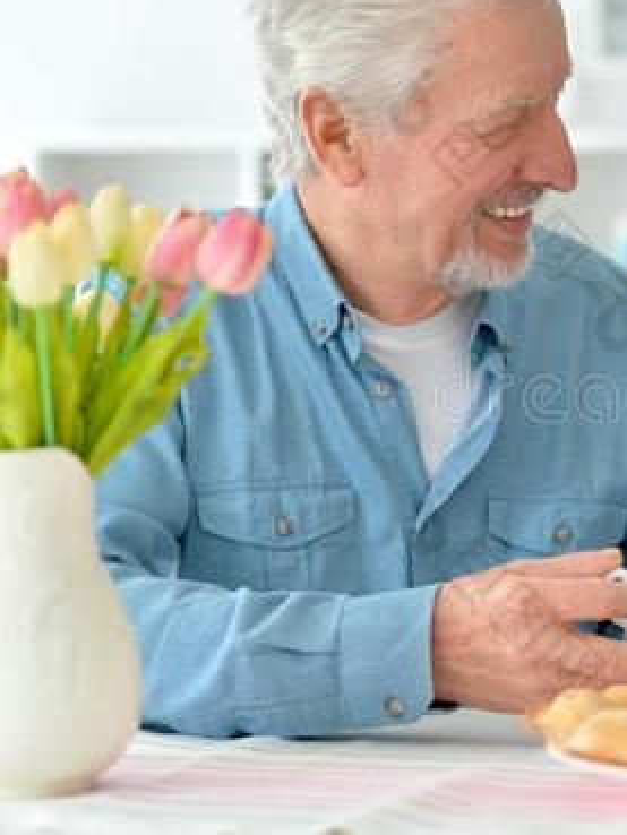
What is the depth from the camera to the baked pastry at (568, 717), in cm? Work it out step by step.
Edges: (543, 740), (600, 689)
Physical size across the line of sight ~ 4.6 cm
Size in the image = sqrt((600 - 543)**2 + (740 - 689)**2) = 76 px
Focal length ~ 3470 px
Distance = focal length * physical size / size in the image = 3470 * 4.6 / 76 = 210.0 cm
